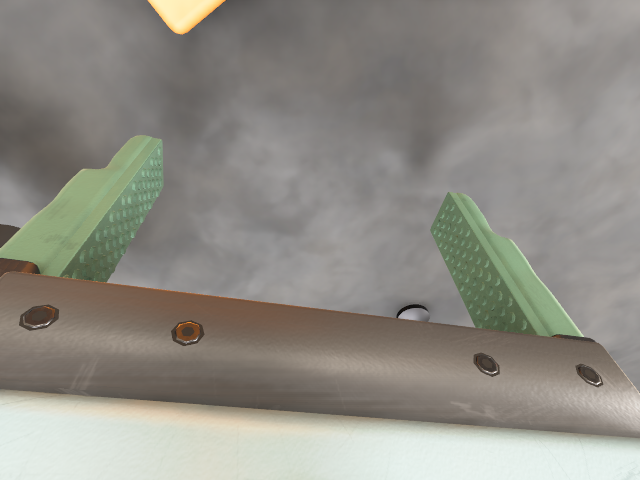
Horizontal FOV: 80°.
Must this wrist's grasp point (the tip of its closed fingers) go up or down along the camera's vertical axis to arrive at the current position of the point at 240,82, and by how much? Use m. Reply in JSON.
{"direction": "up", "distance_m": 0.043}

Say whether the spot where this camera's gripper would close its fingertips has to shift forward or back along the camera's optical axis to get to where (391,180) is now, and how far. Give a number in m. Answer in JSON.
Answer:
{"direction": "forward", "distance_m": 0.030}

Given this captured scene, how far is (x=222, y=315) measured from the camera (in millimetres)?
62

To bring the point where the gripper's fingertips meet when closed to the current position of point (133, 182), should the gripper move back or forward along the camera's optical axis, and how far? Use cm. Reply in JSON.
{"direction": "back", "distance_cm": 3.8}

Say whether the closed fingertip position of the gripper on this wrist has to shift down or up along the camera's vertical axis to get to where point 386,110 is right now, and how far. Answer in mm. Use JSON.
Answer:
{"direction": "up", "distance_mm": 34}

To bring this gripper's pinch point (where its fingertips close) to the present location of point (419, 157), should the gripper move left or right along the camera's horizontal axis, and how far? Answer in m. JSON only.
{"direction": "right", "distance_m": 0.050}

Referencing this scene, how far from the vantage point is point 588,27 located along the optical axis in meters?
0.15

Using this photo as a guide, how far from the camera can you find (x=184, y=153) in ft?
0.55

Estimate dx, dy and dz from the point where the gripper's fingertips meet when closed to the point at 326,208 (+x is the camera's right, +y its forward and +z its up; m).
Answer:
(0.008, 0.038, -0.005)

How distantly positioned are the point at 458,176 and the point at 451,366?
0.14m

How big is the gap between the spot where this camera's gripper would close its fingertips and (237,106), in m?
0.05

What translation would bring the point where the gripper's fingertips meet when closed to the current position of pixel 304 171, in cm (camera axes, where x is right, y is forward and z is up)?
(-0.3, 2.5, 1.1)

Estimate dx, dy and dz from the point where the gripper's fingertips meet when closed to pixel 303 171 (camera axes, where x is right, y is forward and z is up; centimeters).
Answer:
(-0.3, 2.5, 1.1)

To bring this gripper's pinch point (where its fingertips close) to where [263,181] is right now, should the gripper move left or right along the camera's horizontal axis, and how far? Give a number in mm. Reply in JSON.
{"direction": "left", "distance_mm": 22}

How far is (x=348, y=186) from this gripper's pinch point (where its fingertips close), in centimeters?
3.6

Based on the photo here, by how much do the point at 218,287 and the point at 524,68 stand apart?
182 mm

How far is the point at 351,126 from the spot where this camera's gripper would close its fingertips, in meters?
0.04

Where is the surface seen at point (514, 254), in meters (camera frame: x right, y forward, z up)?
(0.063, 0.124, -0.005)

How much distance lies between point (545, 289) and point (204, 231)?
15.1 cm

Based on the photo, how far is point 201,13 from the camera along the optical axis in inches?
4.94
